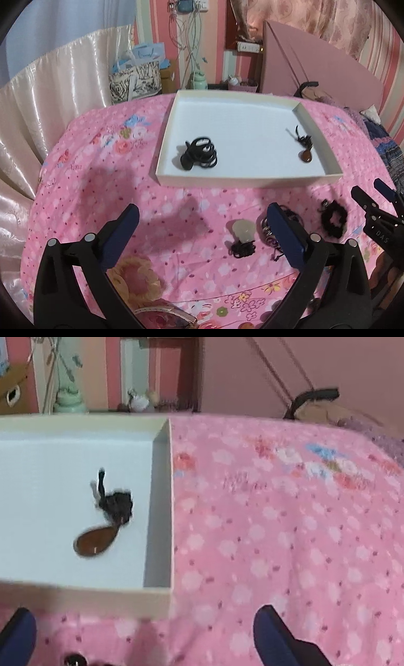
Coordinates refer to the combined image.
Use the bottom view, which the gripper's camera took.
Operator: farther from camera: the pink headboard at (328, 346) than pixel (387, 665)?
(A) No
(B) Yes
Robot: (B)
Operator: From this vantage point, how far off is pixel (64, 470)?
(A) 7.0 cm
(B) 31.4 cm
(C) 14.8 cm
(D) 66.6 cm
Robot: (B)
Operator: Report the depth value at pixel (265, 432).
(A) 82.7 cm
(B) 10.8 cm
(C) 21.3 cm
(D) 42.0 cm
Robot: (D)
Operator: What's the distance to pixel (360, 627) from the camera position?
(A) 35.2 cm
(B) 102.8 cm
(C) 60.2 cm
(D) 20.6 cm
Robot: (D)
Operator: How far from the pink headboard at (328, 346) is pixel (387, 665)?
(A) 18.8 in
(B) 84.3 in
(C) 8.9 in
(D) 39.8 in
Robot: (D)
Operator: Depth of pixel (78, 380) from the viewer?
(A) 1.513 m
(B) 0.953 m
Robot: (B)
